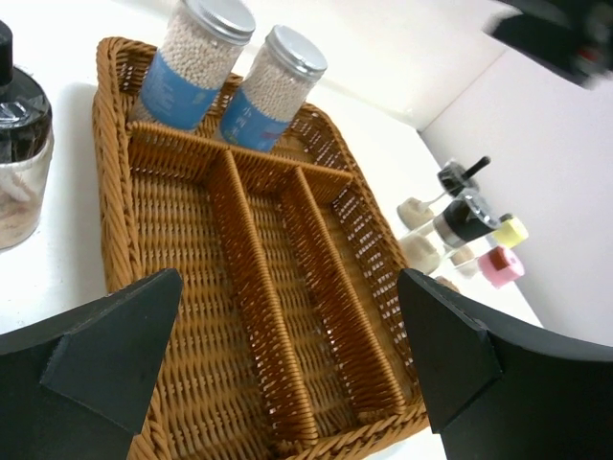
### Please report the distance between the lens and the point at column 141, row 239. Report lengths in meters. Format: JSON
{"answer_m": 0.299}

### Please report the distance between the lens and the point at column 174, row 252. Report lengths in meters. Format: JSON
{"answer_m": 0.310}

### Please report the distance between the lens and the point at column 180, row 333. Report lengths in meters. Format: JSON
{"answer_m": 0.273}

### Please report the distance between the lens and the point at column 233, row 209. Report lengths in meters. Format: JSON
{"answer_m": 0.323}

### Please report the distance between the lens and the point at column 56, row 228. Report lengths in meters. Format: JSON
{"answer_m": 0.273}

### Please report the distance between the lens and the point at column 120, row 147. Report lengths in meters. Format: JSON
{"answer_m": 0.274}

